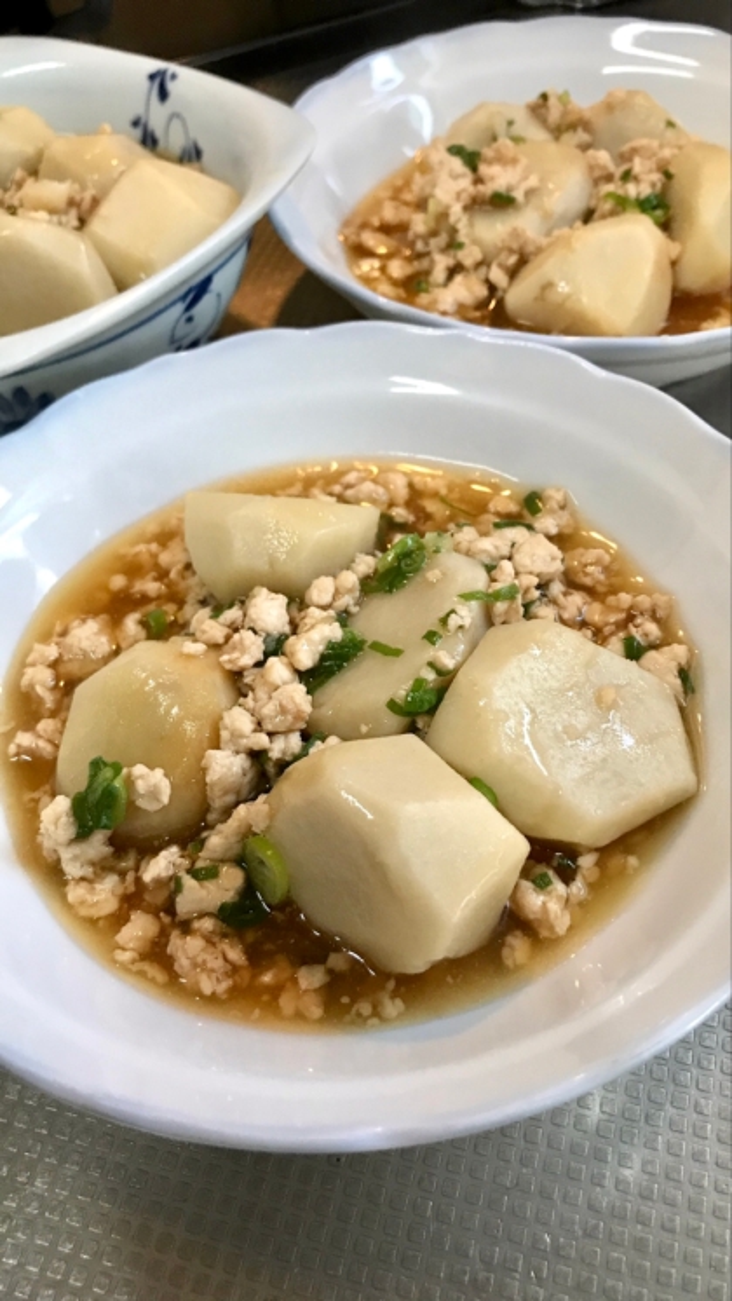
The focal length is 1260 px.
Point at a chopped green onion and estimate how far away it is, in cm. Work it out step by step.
Location: (100, 799)
Endpoints: (86, 839), (112, 764)
Size in the image = √((112 - 86)² + (839 - 764)²) = 79 px
Real size ≈ 1.5 cm
Depth = focal length × real size / size in the image = 1260 × 1.5 / 79 = 23.9 cm
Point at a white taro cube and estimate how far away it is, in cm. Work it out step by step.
Location: (563, 735)
Endpoints: (455, 679), (692, 794)
Size in the image = √((692 - 455)² + (794 - 679)²) = 263 px
Real size ≈ 4.9 cm
Depth = focal length × real size / size in the image = 1260 × 4.9 / 263 = 23.5 cm
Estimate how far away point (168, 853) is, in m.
0.239
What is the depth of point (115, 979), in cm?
22.8
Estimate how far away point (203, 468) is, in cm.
30.3
